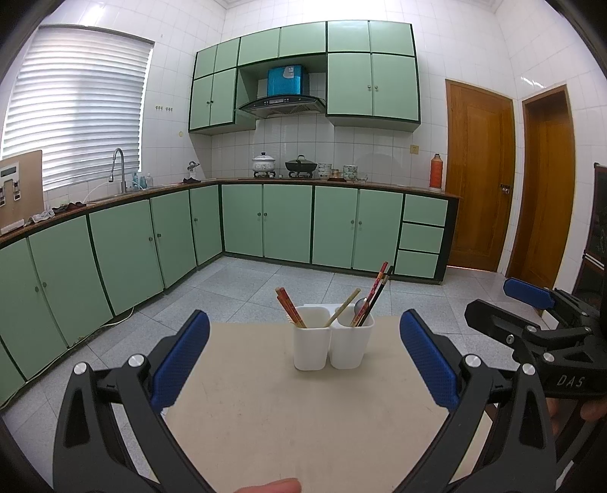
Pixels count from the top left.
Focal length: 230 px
> What is the distance between pixel (339, 266) and pixel (310, 143), measured point to point? Measure in cm. Answer in JSON.
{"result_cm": 132}
> Depth of pixel (172, 148) from the viewer? Measure in cm. Answer in JSON.
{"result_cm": 200}
> Does the camera see pixel (149, 390) at a greater distance than pixel (191, 398)? Answer in JSON.
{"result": false}
> how far away is pixel (339, 266) from the camera in this shot
Measure in cm. Answer in JSON.
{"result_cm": 205}
